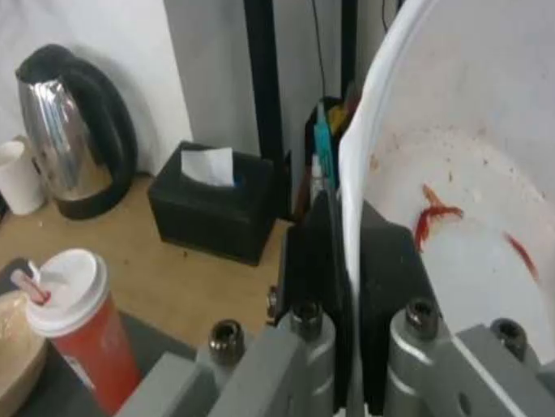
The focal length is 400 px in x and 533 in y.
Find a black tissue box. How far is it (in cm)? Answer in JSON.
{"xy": [220, 221], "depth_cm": 67.6}
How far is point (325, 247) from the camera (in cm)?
11.4
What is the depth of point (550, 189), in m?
0.204
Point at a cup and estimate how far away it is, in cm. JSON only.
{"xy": [79, 320], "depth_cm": 43.3}
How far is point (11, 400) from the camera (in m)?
0.535
